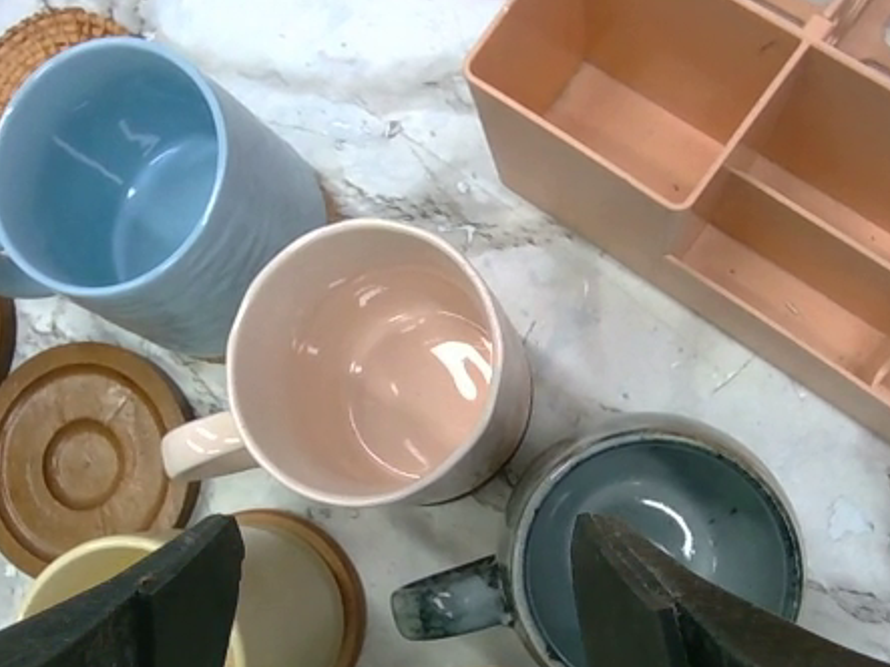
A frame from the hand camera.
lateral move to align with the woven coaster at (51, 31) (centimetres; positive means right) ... -17
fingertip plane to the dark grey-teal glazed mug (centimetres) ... 9
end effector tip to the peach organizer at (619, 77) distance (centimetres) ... 25
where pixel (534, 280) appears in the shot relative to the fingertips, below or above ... above
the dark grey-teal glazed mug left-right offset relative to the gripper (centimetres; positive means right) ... 9
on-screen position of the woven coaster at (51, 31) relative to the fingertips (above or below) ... above
